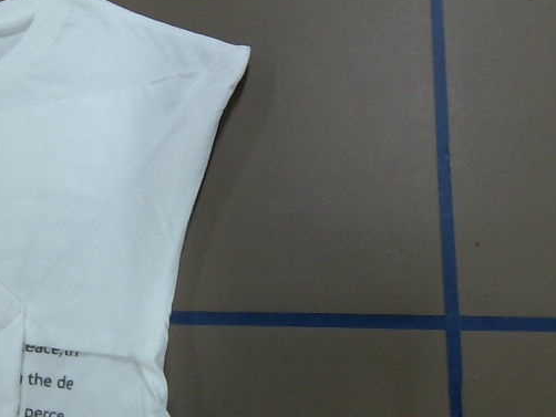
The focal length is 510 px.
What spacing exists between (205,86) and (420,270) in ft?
0.746

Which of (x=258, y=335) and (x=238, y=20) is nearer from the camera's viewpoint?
(x=258, y=335)

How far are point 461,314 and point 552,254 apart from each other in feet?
0.259

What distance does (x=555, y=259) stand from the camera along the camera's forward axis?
35.6 centimetres

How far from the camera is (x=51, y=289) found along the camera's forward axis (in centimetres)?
38.8

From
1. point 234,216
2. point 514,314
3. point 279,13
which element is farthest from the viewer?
point 279,13

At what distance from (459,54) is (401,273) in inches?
7.34

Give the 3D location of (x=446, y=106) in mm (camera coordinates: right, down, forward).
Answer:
(133, -80, 400)

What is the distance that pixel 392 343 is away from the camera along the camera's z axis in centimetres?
35.2

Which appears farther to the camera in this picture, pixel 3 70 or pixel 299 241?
pixel 3 70

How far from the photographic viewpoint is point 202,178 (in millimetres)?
403

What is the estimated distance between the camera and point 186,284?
1.251ft

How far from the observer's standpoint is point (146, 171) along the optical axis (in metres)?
0.412

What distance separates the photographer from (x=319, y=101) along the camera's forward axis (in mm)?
414

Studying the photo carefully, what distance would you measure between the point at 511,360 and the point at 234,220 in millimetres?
220

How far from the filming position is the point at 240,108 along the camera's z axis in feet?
1.376

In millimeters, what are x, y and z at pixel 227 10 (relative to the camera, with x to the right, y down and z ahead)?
(-43, -171, 449)

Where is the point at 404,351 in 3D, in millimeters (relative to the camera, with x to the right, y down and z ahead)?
(88, 99, 350)

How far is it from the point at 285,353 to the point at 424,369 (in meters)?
0.097

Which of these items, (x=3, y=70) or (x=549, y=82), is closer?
(x=549, y=82)

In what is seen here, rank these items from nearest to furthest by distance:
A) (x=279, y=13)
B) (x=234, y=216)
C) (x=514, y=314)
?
1. (x=514, y=314)
2. (x=234, y=216)
3. (x=279, y=13)

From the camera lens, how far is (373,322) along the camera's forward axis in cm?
35.8

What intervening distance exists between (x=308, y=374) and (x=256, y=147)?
17.7 centimetres
